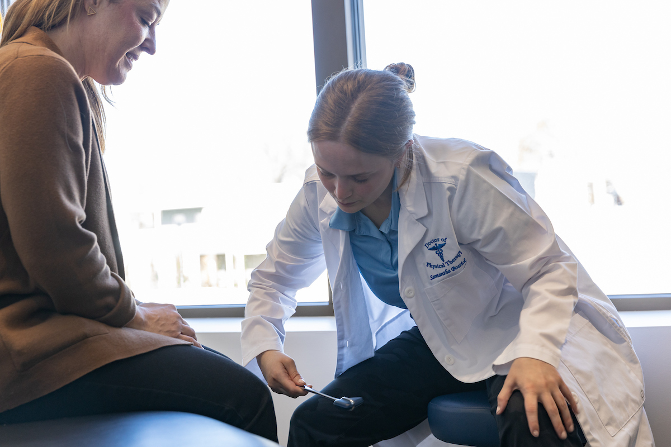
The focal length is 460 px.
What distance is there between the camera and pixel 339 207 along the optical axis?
1.04 metres

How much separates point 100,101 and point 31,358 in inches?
26.4

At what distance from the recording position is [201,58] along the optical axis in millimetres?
1854

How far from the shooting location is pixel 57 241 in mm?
709

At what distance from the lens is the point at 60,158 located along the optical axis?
71cm

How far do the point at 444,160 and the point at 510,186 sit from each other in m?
0.16

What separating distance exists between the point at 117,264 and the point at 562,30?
4.92 ft

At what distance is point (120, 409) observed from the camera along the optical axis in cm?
77

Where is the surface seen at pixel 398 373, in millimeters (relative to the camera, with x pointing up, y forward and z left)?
(-350, 1075, -148)

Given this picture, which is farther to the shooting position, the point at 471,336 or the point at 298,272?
the point at 298,272

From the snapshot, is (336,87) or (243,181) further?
(243,181)

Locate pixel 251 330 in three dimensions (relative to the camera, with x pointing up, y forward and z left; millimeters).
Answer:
(-256, 1100, 200)

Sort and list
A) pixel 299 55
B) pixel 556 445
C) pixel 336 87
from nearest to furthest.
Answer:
pixel 556 445
pixel 336 87
pixel 299 55

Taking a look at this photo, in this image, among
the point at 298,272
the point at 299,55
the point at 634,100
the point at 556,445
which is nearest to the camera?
the point at 556,445

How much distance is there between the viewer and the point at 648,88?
4.81 feet

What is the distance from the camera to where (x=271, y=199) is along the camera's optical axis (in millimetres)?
1807

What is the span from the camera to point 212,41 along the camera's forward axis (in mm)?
1838

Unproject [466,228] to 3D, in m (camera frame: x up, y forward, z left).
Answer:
(-0.01, 1.00, -0.28)

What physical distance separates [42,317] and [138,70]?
1.51 metres

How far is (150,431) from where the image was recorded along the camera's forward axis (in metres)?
0.66

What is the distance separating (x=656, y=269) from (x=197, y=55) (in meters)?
1.84

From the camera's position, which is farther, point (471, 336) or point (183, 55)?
point (183, 55)

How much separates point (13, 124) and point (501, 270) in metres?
0.91
